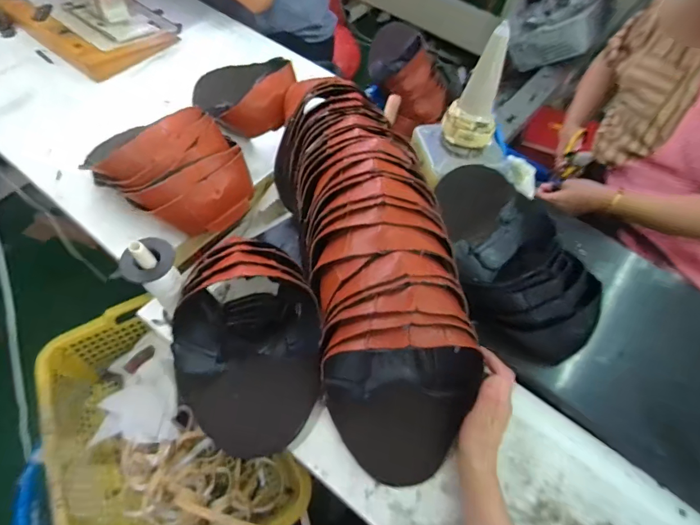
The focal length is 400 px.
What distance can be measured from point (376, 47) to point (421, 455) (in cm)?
126.7

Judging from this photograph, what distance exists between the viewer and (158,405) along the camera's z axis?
759 mm

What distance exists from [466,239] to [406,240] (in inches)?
6.42

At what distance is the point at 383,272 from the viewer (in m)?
0.443

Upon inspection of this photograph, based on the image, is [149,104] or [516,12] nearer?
[149,104]

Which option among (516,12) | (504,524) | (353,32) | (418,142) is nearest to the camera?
(504,524)

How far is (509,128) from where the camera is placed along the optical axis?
1545 millimetres

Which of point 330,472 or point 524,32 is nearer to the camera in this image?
point 330,472

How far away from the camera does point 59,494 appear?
0.618m

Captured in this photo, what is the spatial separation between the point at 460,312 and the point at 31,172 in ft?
2.342

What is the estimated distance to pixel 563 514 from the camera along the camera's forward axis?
49.4 centimetres

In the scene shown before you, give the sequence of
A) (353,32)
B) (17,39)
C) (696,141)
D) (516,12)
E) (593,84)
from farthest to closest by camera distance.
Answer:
1. (353,32)
2. (516,12)
3. (593,84)
4. (17,39)
5. (696,141)

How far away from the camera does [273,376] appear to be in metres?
0.518

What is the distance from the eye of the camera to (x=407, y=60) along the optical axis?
1.241 metres

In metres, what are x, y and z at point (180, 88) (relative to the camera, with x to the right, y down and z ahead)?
(-0.332, -0.340, 0.778)

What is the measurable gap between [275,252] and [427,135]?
0.935 ft

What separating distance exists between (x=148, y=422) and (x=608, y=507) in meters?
0.743

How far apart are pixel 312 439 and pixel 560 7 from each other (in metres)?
1.896

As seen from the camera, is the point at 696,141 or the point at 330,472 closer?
the point at 330,472

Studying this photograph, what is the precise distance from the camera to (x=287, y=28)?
1026mm

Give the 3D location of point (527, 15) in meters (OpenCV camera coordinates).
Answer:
(0.739, -1.028, 1.653)

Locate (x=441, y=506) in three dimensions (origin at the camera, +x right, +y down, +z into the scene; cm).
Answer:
(11.0, 29.4, 47.8)

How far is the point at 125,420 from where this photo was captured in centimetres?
74.3
